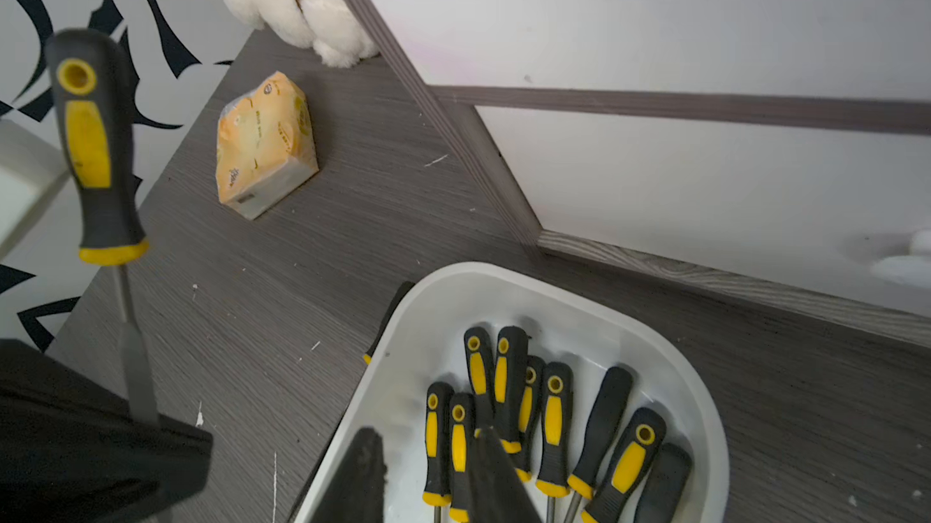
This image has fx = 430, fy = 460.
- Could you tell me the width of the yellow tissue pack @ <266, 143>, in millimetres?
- Around 113 millimetres, I'd say.
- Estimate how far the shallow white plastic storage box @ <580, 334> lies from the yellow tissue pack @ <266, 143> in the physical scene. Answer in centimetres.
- Just about 33.7 centimetres.
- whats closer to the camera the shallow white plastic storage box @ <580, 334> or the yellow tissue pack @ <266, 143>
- It looks like the shallow white plastic storage box is nearer.
